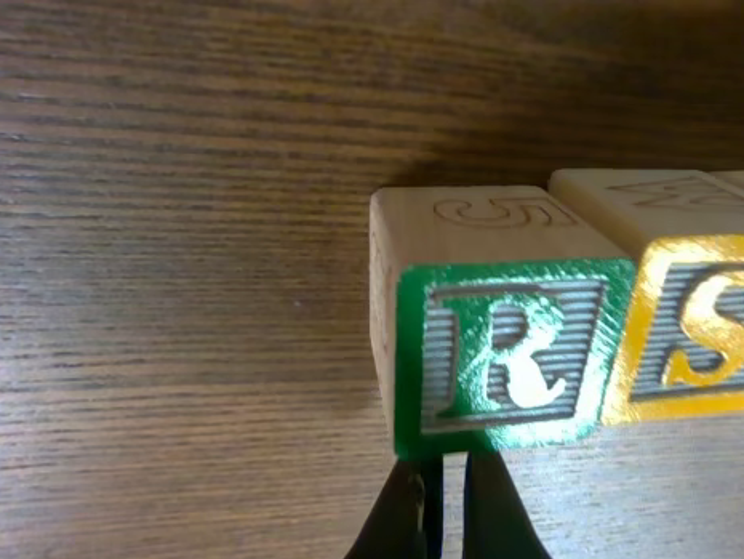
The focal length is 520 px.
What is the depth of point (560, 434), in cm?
7.5
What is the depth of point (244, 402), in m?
0.099
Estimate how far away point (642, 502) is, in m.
0.139
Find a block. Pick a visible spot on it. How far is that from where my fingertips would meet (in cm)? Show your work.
Where the fingertips would meet: pixel (429, 474), depth ≈ 9.5 cm
Block: pixel (733, 255), depth ≈ 6.7 cm
Ahead = object depth - fingertip depth = 6.7 - 9.5 = -2.8 cm
Right of the fingertips ≈ 4.0 cm
Down from the fingertips ≈ -3.8 cm
Distance = √(ahead² + right² + down²) = √((-2.8)² + 4.0² + (-3.8)²) = 6.2 cm
